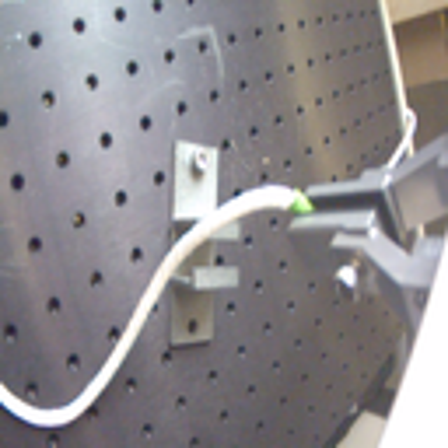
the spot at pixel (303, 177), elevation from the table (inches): 0.0
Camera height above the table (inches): 7.3
